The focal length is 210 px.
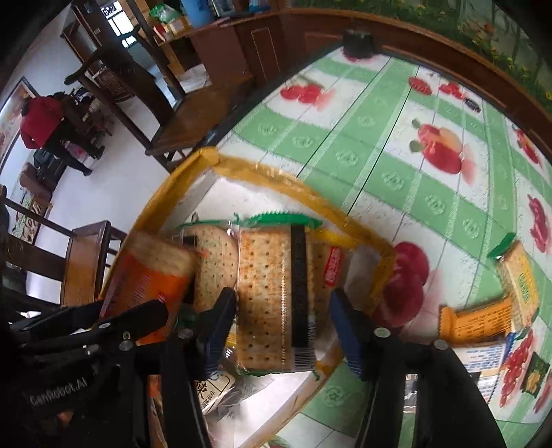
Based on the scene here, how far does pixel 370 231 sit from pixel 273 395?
144 millimetres

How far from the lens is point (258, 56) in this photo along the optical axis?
2.958 ft

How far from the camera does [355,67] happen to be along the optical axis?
25.8 centimetres

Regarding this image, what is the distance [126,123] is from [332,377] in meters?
0.89

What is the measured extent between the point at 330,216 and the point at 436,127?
21.3 cm

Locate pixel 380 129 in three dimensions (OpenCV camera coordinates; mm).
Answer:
(113, -123, 202)

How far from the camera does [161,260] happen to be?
0.14 meters

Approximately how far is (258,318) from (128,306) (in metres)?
0.10

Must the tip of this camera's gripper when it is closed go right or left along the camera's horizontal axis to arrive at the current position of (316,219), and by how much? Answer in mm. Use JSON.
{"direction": "right", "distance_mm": 26}

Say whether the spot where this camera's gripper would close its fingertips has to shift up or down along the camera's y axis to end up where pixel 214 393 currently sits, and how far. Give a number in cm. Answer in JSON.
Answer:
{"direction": "down", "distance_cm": 6.8}

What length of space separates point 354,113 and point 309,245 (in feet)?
0.63

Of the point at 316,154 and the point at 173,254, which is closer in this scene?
the point at 173,254

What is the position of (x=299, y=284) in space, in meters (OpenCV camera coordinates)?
(0.010, 0.027, 0.118)

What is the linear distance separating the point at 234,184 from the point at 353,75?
0.26 metres

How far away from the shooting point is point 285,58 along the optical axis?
918mm

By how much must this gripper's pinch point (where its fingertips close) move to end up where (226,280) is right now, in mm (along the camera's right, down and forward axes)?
(-42, -4, 23)

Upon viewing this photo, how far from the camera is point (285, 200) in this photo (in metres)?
0.17

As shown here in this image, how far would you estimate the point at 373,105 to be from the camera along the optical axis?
0.712 ft

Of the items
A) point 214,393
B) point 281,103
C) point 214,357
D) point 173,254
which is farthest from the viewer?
point 281,103

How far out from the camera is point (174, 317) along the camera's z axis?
13.4 cm

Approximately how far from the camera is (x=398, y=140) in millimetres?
193

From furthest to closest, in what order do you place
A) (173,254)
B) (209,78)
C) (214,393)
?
(209,78) > (173,254) > (214,393)

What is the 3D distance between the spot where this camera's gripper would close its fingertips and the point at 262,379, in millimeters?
79

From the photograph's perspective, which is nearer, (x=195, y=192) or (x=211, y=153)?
(x=211, y=153)

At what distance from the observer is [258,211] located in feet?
0.60

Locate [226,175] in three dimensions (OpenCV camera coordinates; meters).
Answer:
(-0.048, -0.054, 0.177)

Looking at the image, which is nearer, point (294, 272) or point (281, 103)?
point (294, 272)
